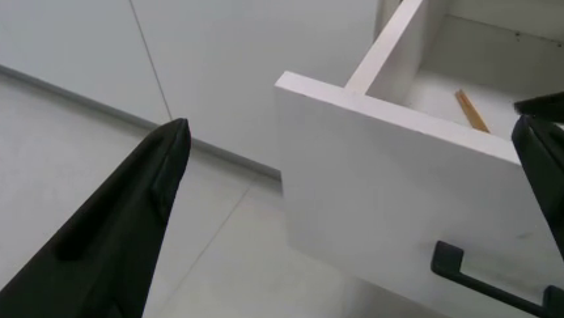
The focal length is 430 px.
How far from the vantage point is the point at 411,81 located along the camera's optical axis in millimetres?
520

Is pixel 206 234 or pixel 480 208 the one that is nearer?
pixel 480 208

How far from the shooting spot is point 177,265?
0.756 metres

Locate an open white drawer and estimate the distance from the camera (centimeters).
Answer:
(391, 206), 31.4 centimeters

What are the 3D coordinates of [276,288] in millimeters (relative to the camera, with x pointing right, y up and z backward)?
(-7, -215, -711)

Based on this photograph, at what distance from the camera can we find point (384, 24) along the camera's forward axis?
48.3 centimetres

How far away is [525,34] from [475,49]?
0.280ft

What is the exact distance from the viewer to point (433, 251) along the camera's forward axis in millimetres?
320

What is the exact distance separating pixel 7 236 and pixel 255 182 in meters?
0.454

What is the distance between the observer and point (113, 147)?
0.928 meters

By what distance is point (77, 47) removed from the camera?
0.802m

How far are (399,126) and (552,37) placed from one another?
1.515 ft

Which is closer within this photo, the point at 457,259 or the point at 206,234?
the point at 457,259

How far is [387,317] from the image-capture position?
663 millimetres

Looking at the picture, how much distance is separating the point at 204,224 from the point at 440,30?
0.519 metres

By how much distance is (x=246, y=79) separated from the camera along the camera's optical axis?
64.1 centimetres

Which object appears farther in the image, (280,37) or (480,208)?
(280,37)

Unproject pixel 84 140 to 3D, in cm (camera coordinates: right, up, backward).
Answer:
(-41.4, 3.9, -94.5)
